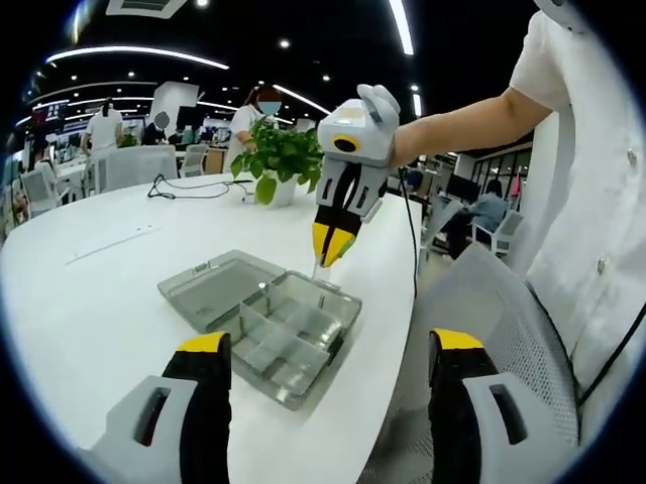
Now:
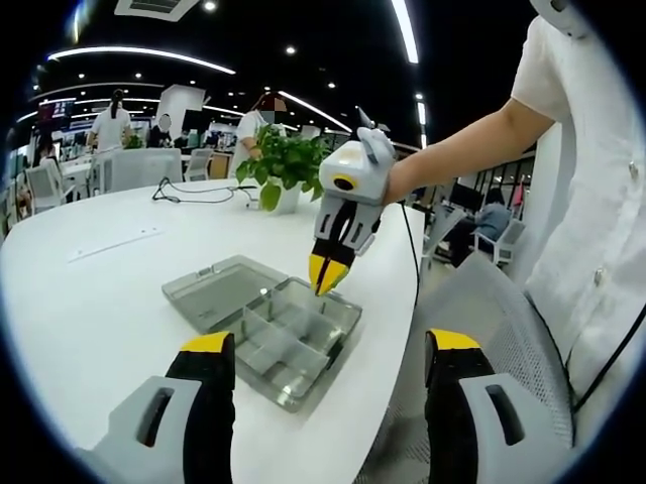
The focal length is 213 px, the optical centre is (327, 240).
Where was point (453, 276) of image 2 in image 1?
[452, 267]
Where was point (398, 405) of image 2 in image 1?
[400, 398]
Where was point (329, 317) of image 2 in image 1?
[328, 311]
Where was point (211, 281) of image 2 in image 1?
[207, 277]
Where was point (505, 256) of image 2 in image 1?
[503, 247]
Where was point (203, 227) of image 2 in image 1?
[199, 223]
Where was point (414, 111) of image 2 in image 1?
[409, 102]
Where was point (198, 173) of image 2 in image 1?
[193, 169]
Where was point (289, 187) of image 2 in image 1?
[285, 179]
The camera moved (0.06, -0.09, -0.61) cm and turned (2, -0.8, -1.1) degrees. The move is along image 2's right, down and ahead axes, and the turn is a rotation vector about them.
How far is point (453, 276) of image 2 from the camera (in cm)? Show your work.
Same point in image 1: (452, 267)
Lens distortion: too large to triangulate
Estimated depth ≈ 33.0 cm
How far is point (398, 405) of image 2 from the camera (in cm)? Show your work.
Same point in image 1: (400, 398)
Lens distortion: too large to triangulate
Estimated depth ≈ 18.7 cm
